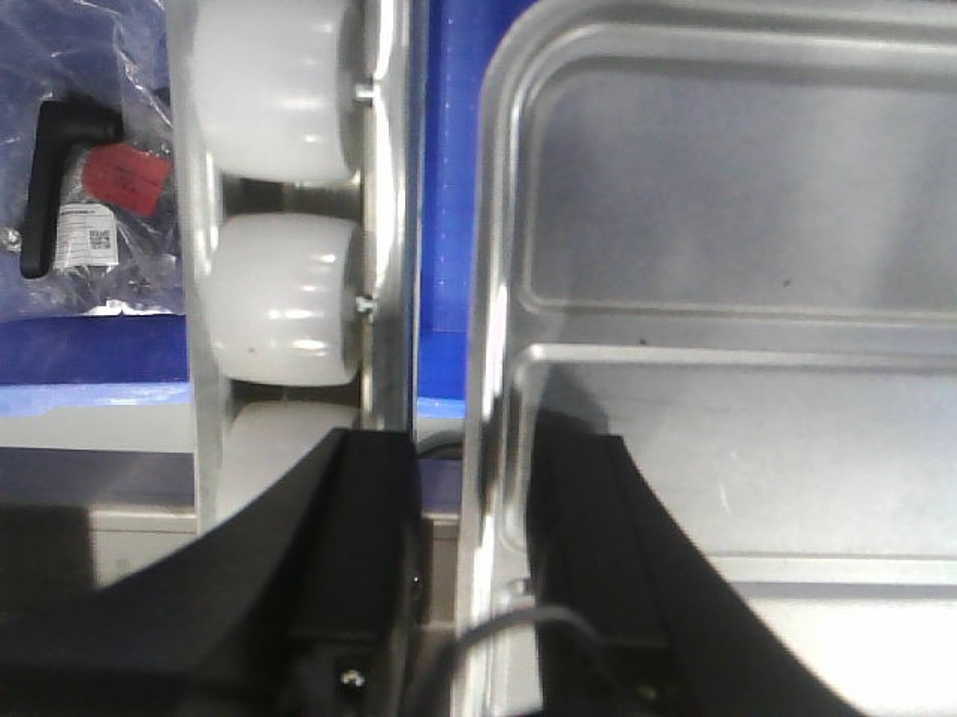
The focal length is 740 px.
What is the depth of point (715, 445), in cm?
12.2
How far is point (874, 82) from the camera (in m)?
0.106
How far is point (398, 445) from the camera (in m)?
0.114
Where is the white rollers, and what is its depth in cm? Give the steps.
Pixel: (283, 300)
Edges: (286, 214), (286, 386)
Size in the image = 386 - 214 = 172 px
Real size ≈ 3.0 cm
Depth = focal length · real size / size in the image = 740 · 3.0 / 172 = 12.9 cm
